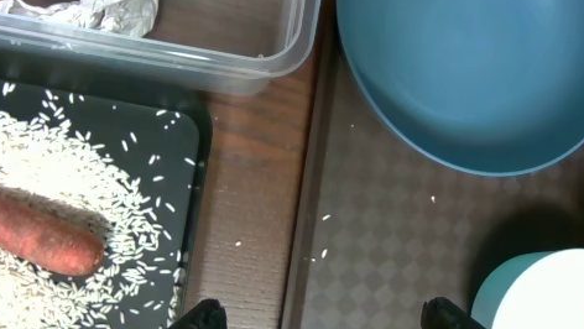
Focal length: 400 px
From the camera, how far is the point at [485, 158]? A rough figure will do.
The point at [485, 158] sits about 258 millimetres away.
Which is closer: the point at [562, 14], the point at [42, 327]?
the point at [42, 327]
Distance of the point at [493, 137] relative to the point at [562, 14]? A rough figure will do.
Approximately 106 millimetres.
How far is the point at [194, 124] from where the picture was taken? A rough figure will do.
The point at [194, 124] sits about 260 millimetres away.
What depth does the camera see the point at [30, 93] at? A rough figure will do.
The point at [30, 93] sits about 248 millimetres away.
